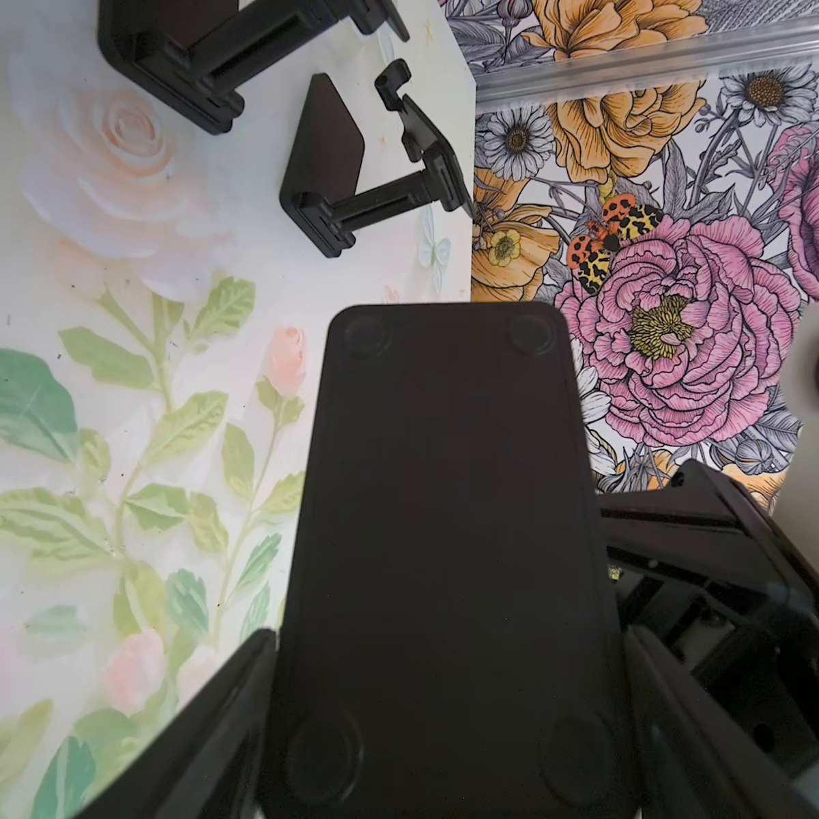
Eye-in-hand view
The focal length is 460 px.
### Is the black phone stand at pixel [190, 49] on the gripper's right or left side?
The black phone stand at pixel [190, 49] lies to the gripper's left.

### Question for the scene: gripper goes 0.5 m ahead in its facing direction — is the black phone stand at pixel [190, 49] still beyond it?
No.

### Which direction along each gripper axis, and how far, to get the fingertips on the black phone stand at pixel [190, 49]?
In the tool frame, the offset from the fingertips to the black phone stand at pixel [190, 49] is 0.128 m to the left, 0.128 m up and 0.207 m forward.

